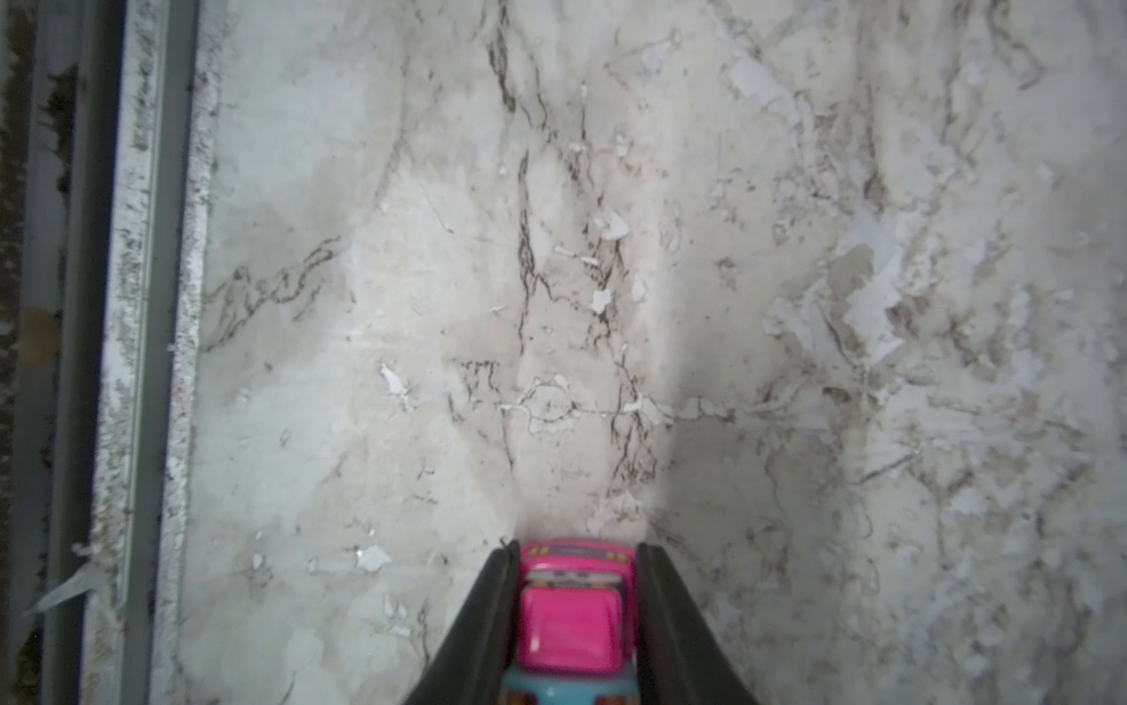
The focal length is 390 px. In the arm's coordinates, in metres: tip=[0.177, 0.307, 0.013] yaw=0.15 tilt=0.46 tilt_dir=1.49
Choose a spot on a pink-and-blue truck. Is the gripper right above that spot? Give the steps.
Pink-and-blue truck: pixel (570, 610)
Going straight down, the gripper lands at: (569, 575)
Error right in the picture ≈ -0.002 m
Error up in the picture ≈ 0.005 m (measured parallel to the ground, though from here the point appears below the landing spot)
Picture right, in the arm's axes = (cos(yaw), sin(yaw)) = (cos(0.15), sin(0.15)) = (0.989, 0.149)
Picture up, in the arm's axes = (-sin(yaw), cos(yaw)) = (-0.149, 0.989)
Move = error right × picture right + error up × picture up = -0.002 × (0.989, 0.149) + 0.005 × (-0.149, 0.989) = (-0.003, 0.005) m
New position = tip + move = (0.177, 0.307) + (-0.003, 0.005) = (0.174, 0.312) m
Distance to move = √((-0.003)² + 0.005²) = 0.006 m
Lined up (within 0.02 m)? 0.006 < 0.02, so yes
